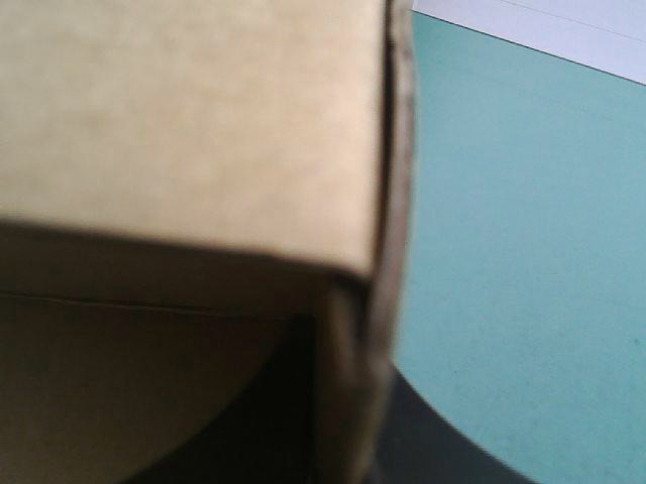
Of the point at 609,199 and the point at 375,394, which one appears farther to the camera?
the point at 609,199

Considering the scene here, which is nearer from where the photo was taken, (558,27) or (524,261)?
(524,261)

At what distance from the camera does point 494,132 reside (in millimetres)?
319

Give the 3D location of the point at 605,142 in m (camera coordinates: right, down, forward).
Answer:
(0.181, -0.049, 0.321)

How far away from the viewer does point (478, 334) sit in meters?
0.235

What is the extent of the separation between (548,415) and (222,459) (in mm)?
194

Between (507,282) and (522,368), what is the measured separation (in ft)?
0.145

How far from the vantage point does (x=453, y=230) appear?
0.269 m

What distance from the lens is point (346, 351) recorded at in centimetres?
9.8

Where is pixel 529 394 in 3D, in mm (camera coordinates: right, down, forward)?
(91, 77, 220)

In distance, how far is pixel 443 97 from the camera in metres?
0.336

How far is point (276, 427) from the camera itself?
73 millimetres

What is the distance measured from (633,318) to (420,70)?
0.204 m

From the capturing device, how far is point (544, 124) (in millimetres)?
327

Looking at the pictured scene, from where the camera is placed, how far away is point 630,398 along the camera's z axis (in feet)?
0.729

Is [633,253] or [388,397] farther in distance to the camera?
[633,253]

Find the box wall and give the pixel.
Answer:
(192, 111)

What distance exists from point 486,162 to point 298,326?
0.744ft
